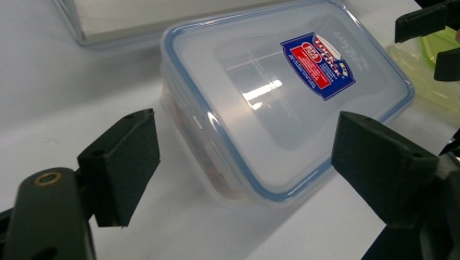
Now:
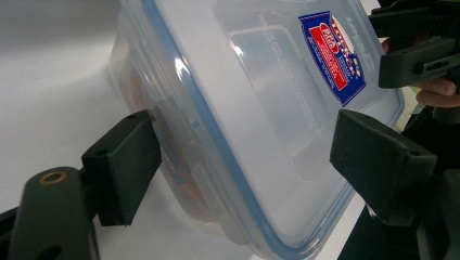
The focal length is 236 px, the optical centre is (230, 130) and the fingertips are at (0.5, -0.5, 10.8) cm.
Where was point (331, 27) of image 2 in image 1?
[314, 44]
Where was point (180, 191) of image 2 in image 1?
[210, 173]
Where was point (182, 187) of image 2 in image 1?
[211, 170]
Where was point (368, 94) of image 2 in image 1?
[359, 89]
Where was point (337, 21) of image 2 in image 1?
[322, 37]
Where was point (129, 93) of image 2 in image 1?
[174, 113]
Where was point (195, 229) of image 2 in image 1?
[228, 206]
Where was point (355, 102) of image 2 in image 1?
[340, 96]
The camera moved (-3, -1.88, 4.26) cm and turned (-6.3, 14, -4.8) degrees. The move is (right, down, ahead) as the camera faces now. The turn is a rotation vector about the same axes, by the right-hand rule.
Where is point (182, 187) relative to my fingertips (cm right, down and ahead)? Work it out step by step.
In image 1: (211, 170)
Lens distortion: small
Without the rotation = (211, 170) rotated by (6.3, -14, 4.8) degrees = (149, 141)
Disparity in y = 141 - 187 = -46 px
Pixels from centre = 141 - 130 = 11 px
Depth = (focal length * move down - pixels from centre * move ahead) / disparity = (236 * (-1.88) - 11 * 4.26) / (-46) = (-443.68 - 46.86) / (-46) = -490.54 / (-46) = 10.7 cm
Right of the camera = (x - centre x) * depth / focal length = (182 - 230) * 10.7 / 236 = -2.2 cm
Down from the camera = (y - centre y) * depth / focal length = (187 - 130) * 10.7 / 236 = 2.6 cm
Offset = (right, down, depth) - fingertips = (-2.2, 2.6, 10.7) - (0.5, -0.5, 10.8) = (-2.7, 3.1, -0.1) cm
Between the fingers? no
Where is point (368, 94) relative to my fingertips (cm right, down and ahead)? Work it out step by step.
In image 1: (359, 89)
Lens distortion: small
Without the rotation = (359, 89) rotated by (6.3, -14, 4.8) degrees = (297, 75)
Disparity in x = 297 - 368 = -71 px
Pixels from centre = 297 - 230 = 67 px
Depth = (focal length * move right - pixels from centre * move ahead) / disparity = (236 * (-3) - 67 * 4.26) / (-71) = (-708 - 285.42) / (-71) = -993.42 / (-71) = 14.0 cm
Right of the camera = (x - centre x) * depth / focal length = (368 - 230) * 14.0 / 236 = 8.2 cm
Down from the camera = (y - centre y) * depth / focal length = (94 - 130) * 14.0 / 236 = -2.1 cm
Offset = (right, down, depth) - fingertips = (8.2, -2.1, 14.0) - (0.5, -0.5, 10.8) = (7.7, -1.6, 3.2) cm
Between the fingers? no
